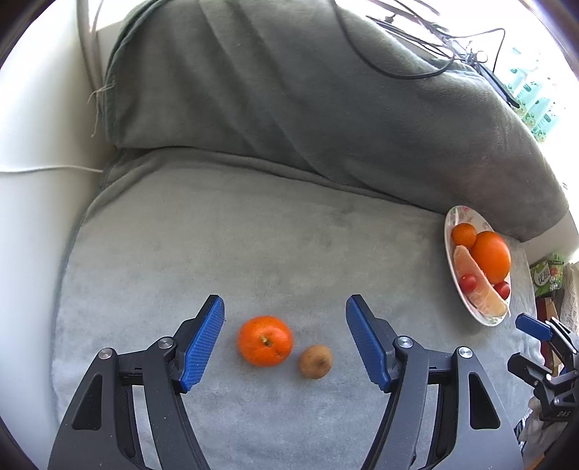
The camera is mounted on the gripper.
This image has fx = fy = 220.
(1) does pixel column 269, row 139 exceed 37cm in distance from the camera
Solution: nope
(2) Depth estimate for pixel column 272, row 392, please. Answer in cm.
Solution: Close to 14.9cm.
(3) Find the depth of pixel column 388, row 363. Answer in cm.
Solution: 6.4cm or so.
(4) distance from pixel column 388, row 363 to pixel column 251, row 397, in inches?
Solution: 5.1in
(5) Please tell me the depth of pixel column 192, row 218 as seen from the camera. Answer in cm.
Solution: It's 20.4cm away.
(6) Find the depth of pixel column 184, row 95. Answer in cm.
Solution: Looks like 16.1cm.
